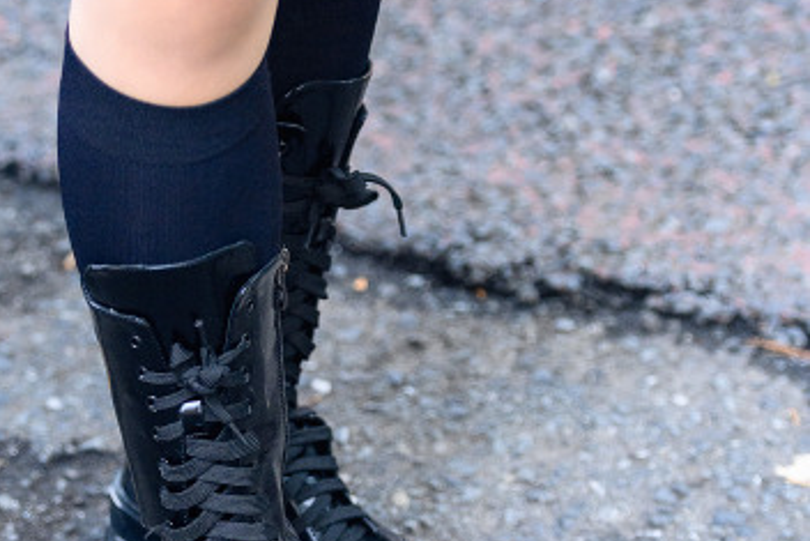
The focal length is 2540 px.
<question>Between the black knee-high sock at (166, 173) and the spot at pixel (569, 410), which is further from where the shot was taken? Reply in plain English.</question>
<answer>In terms of distance to the camera, between the spot at pixel (569, 410) and the black knee-high sock at (166, 173) the larger belongs to the spot at pixel (569, 410).</answer>
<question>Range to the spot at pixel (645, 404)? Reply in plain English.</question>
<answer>Looking through the camera, the spot at pixel (645, 404) is about 1.57 m away.</answer>
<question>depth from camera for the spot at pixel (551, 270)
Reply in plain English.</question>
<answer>Looking through the camera, the spot at pixel (551, 270) is about 1.68 m away.</answer>
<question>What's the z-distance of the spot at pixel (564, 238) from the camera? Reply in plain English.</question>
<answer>In this image, the depth of the spot at pixel (564, 238) is roughly 1.70 m.</answer>
